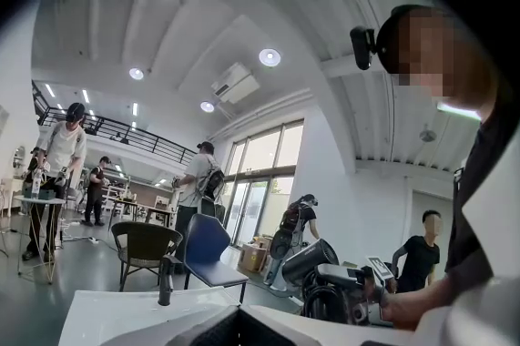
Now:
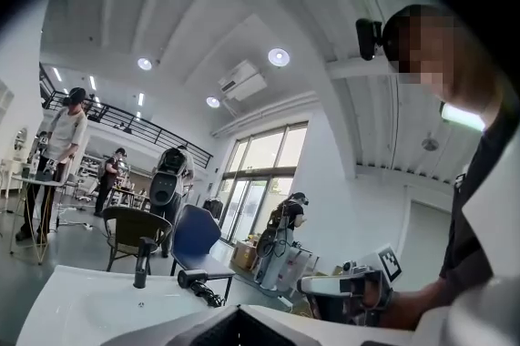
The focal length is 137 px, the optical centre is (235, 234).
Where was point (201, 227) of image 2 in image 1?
[211, 235]
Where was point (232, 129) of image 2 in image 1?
[229, 132]
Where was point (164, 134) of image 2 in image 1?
[161, 142]
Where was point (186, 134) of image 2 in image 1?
[183, 140]
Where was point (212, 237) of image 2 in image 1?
[222, 243]
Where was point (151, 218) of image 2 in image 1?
[163, 231]
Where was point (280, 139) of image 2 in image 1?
[277, 139]
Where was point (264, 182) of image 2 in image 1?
[265, 183]
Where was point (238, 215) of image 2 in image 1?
[241, 217]
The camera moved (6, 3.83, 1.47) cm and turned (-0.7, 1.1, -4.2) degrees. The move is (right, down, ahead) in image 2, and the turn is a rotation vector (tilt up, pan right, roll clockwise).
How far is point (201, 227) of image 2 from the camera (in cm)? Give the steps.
Match in image 1: (211, 235)
Lens distortion: small
Without the rotation = (211, 235) rotated by (0.7, -1.1, 4.2) degrees = (208, 231)
Parallax in x = 208 - 201 = 7 px, too small to triangulate
Depth ≈ 115.0 cm
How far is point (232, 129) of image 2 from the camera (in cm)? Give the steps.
Match in image 1: (229, 132)
Lens distortion: too large to triangulate
Depth ≈ 504.3 cm
